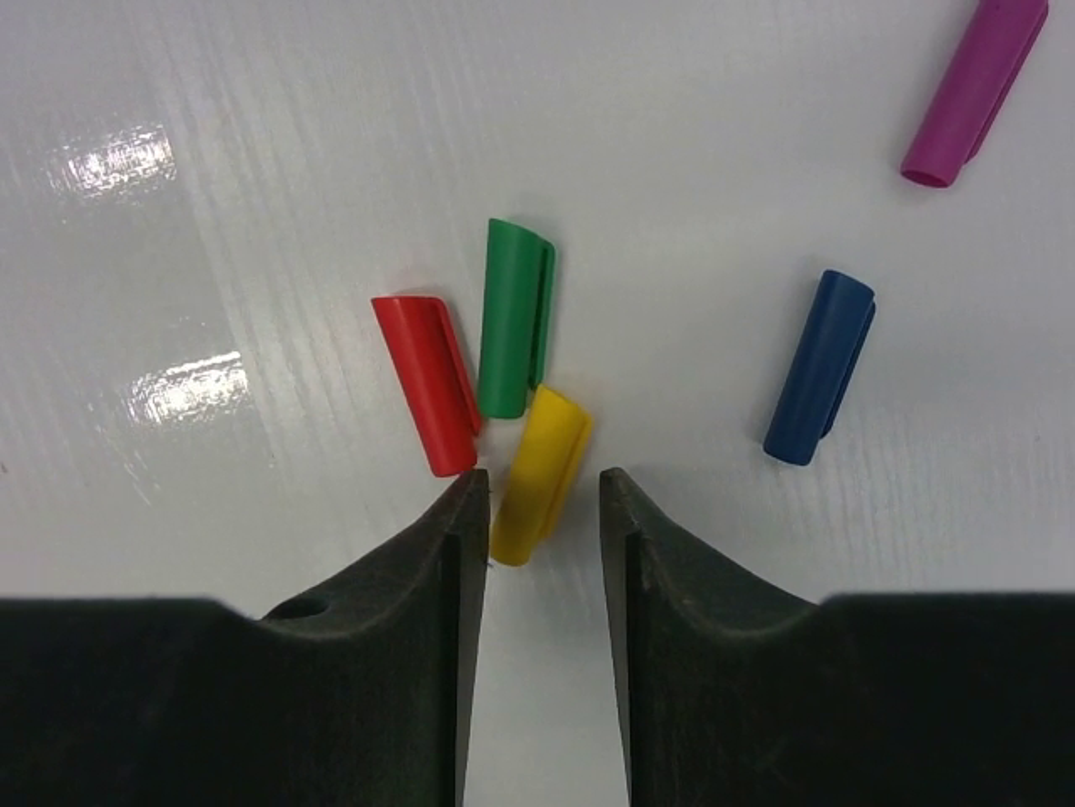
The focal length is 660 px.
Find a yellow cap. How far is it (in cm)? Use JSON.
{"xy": [550, 453], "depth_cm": 14.7}
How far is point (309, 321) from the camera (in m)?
0.149
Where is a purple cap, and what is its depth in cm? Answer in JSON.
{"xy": [1005, 26], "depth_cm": 12.6}
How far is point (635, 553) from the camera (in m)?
0.095
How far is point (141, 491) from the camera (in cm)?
15.8
